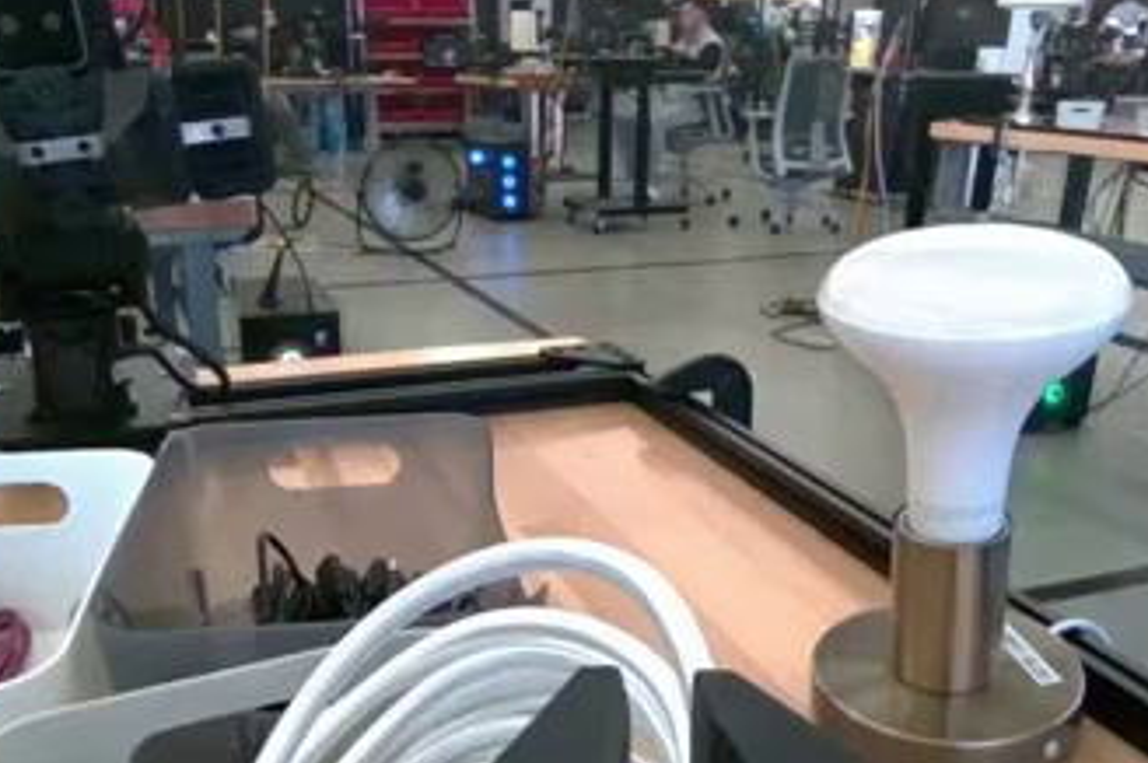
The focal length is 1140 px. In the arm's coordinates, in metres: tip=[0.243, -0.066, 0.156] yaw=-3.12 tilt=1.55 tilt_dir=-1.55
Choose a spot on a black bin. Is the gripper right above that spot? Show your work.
Black bin: at (201, 547)
Spot straight below the gripper: below the image
Offset right in the image ≈ -0.169 m
Offset up in the image ≈ 0.362 m
Image right, in the arm's axes = (cos(yaw), sin(yaw)) = (cos(-3.12), sin(-3.12)) = (-1.000, -0.022)
Image up, in the arm's axes = (-sin(yaw), cos(yaw)) = (0.022, -1.000)
Move = offset right × image right + offset up × image up = -0.169 × (-1.000, -0.022) + 0.362 × (0.022, -1.000) = (0.177, -0.358) m
New position = tip + move = (0.243, -0.066) + (0.177, -0.358) = (0.420, -0.424) m
Length of the move = √(0.177² + (-0.358)²) = 0.399 m
Lined up (within 0.02 m)? 0.399 ≥ 0.02, so no
